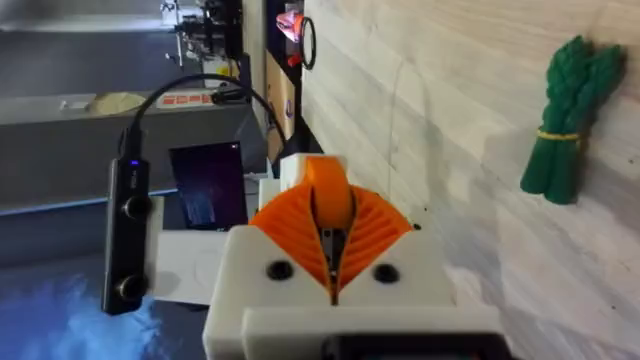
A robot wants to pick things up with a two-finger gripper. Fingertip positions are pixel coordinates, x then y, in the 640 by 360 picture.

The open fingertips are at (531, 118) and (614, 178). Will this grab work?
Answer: Yes

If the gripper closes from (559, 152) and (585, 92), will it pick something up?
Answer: No

